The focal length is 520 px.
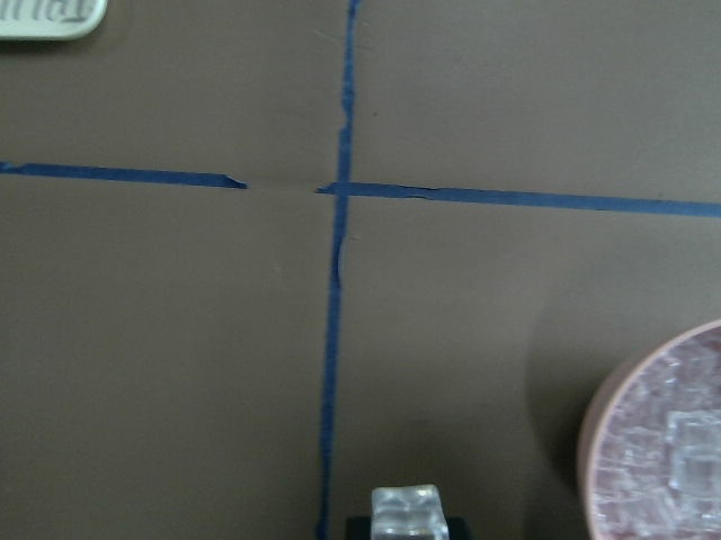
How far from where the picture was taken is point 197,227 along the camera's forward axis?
0.405 metres

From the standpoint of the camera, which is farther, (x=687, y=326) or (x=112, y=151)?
(x=112, y=151)

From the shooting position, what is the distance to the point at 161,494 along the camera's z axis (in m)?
0.405

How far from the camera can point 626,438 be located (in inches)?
12.97

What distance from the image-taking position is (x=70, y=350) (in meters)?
0.412

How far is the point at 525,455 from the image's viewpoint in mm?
383

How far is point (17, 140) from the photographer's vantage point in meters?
0.418

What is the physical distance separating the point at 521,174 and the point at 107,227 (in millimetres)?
322

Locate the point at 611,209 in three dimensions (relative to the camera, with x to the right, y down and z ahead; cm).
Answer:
(18.2, -4.3, 38.1)

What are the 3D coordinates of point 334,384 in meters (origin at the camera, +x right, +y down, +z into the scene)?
(-0.021, 0.088, 0.395)

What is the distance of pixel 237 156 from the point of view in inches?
15.88

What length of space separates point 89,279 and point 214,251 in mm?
104

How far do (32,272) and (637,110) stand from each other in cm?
48.1

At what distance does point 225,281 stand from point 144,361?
90 mm

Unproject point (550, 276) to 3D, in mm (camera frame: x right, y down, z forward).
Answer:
(139, 6, 384)

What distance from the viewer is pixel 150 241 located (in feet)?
1.339

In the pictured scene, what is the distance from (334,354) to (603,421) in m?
0.190

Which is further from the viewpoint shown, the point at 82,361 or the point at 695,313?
the point at 82,361

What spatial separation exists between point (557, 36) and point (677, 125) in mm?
109

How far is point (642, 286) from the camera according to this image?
37.8cm
